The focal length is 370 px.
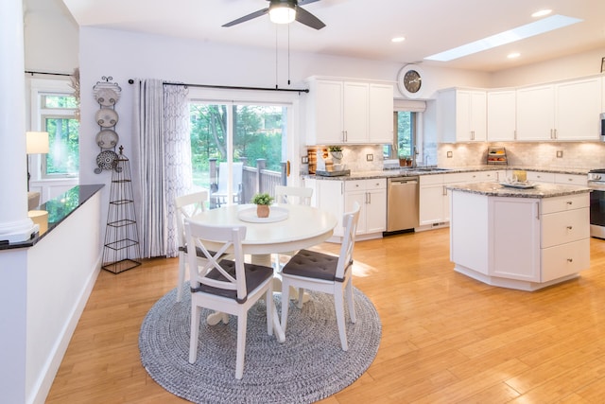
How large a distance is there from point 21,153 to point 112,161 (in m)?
2.60

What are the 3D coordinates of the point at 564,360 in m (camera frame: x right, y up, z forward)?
(1.61, -0.97, 2.25)

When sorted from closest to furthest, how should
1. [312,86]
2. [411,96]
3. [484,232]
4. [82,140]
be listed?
[484,232], [82,140], [312,86], [411,96]

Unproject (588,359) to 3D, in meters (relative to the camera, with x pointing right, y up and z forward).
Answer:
(1.76, -0.97, 2.26)

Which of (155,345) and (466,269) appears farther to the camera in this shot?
(466,269)

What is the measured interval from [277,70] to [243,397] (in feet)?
14.1

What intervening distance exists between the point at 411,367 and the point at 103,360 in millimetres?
1916

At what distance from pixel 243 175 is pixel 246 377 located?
3.30 metres

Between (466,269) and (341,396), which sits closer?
(341,396)

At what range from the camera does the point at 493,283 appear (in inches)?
138

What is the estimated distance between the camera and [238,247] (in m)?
2.04

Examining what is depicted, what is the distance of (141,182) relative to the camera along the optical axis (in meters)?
4.27

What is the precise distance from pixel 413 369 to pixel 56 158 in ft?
20.1

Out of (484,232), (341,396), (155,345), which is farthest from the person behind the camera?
(484,232)

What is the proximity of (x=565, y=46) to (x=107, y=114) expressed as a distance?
20.5ft

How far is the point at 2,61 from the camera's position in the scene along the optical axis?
167cm

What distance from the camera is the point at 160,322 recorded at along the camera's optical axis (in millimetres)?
2801

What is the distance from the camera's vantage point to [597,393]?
195 cm

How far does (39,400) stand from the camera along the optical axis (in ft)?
6.05

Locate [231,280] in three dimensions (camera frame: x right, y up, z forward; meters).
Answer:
(-0.42, -0.46, 2.16)

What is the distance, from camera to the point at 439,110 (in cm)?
643

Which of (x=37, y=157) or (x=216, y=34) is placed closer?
(x=216, y=34)

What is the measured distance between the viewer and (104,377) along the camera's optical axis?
2.13 m
